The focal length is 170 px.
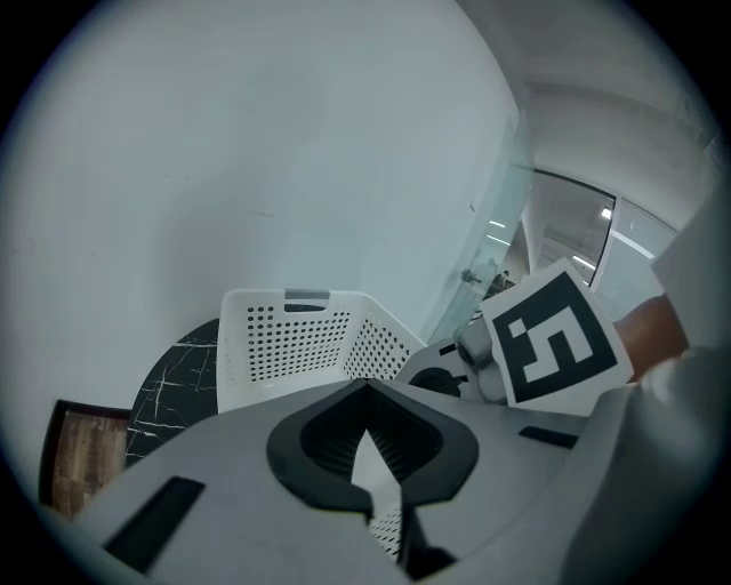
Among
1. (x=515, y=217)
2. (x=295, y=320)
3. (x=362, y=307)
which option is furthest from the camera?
(x=515, y=217)

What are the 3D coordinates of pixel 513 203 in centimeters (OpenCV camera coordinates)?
(125.4, -76.4, 110.0)

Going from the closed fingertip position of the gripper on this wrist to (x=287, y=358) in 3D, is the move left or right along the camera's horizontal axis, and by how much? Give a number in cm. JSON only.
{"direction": "left", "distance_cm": 16.0}

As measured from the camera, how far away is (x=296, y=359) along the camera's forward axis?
32.0 centimetres

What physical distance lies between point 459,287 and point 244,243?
1.128 metres

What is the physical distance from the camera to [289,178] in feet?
1.326

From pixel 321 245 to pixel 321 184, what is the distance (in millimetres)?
192

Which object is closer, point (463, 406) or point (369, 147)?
point (463, 406)

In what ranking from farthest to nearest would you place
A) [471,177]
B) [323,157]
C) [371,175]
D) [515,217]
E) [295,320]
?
[515,217], [471,177], [371,175], [323,157], [295,320]

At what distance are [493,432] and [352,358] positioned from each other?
0.355 metres

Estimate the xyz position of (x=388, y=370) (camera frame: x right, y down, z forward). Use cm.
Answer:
(4.2, 14.1, 29.7)

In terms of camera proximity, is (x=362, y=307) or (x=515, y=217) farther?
(x=515, y=217)

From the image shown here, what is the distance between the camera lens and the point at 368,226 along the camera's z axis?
61.3cm

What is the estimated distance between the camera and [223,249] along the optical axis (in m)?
0.390

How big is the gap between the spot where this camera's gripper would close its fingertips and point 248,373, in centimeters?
28.8

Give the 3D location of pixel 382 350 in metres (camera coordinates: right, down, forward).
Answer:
(0.030, 0.106, 0.313)

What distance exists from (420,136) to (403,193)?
251 mm

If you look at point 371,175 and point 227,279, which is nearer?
point 227,279

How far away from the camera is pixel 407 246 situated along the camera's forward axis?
0.765m

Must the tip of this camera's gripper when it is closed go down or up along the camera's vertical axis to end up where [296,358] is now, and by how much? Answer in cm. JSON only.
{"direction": "down", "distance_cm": 7.6}

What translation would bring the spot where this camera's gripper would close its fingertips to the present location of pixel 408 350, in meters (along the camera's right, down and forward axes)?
(0.062, 0.040, 0.161)

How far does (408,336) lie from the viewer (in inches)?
10.76

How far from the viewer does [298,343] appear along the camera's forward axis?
0.307 metres

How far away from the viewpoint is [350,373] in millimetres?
382

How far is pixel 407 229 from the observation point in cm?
71.8

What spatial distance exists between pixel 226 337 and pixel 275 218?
1.298 ft

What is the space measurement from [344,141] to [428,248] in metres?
0.631
